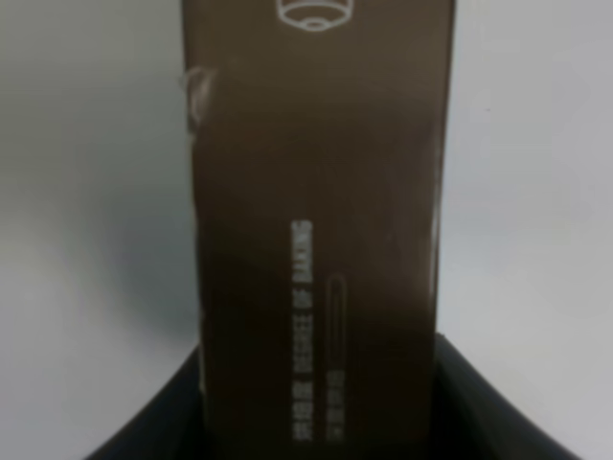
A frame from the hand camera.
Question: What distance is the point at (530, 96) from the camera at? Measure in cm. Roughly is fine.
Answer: about 23 centimetres

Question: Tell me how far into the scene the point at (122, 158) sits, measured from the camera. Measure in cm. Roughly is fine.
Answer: about 22 centimetres

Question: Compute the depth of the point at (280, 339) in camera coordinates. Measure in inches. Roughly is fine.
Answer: about 3 inches

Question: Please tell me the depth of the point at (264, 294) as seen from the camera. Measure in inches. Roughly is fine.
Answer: about 3 inches

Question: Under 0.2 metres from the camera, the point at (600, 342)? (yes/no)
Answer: no

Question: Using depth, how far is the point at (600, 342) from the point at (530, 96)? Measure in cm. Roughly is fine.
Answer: about 11 centimetres

